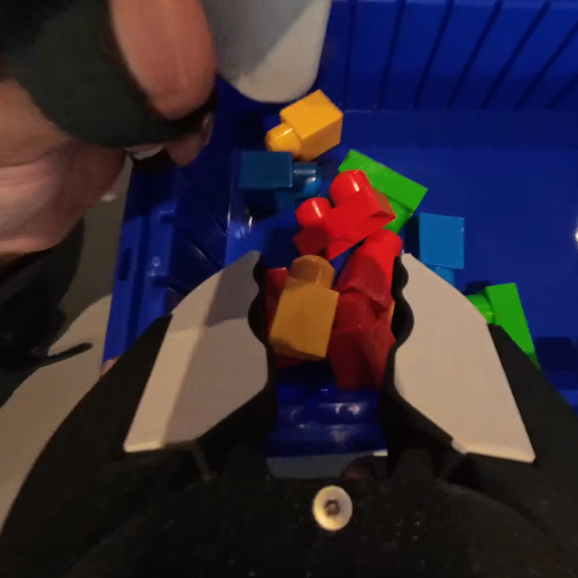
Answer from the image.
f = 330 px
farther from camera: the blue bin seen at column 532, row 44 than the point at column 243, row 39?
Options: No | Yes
Yes
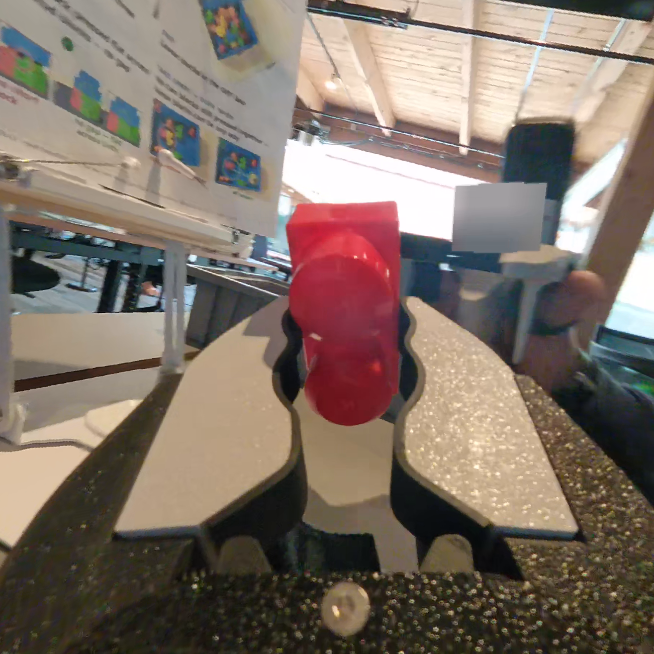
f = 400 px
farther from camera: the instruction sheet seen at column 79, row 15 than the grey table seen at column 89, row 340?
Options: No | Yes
No
